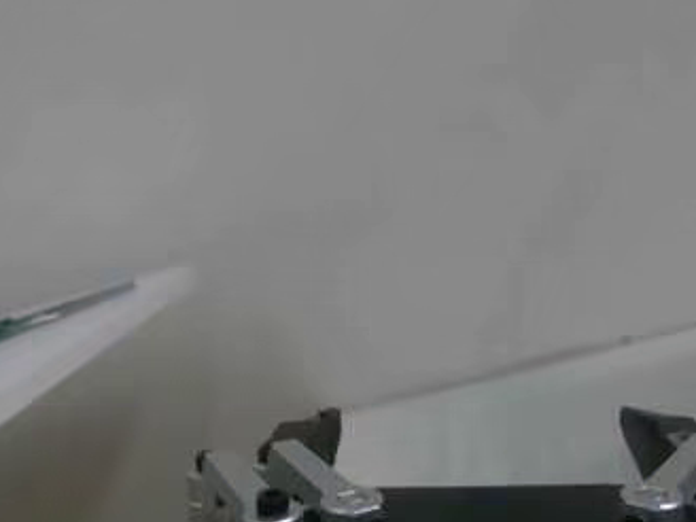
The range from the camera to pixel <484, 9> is 637mm.
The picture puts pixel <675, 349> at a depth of 670mm.
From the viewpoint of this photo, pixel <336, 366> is 762mm away.
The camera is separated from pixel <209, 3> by 661mm.
